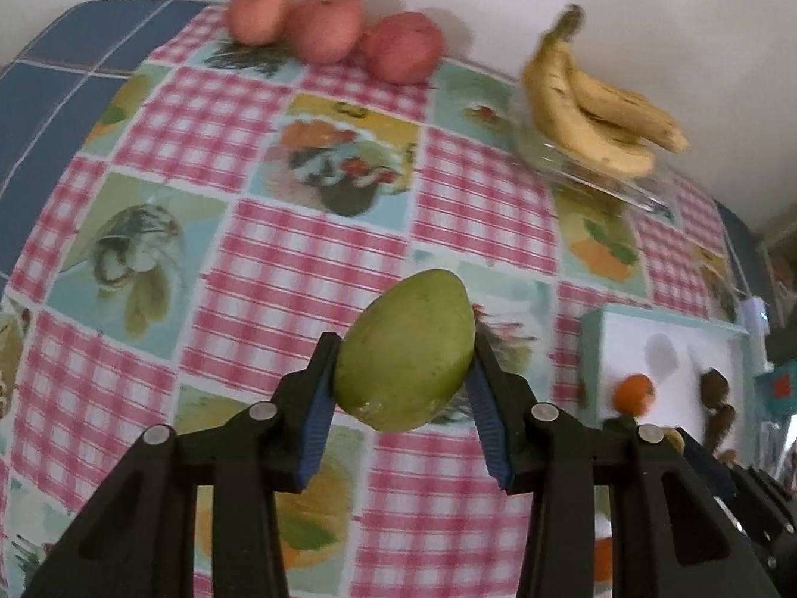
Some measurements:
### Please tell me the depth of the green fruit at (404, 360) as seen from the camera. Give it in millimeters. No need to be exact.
94 mm

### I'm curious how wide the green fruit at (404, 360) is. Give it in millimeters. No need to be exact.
35 mm

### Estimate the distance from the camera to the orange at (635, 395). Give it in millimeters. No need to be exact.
213 mm

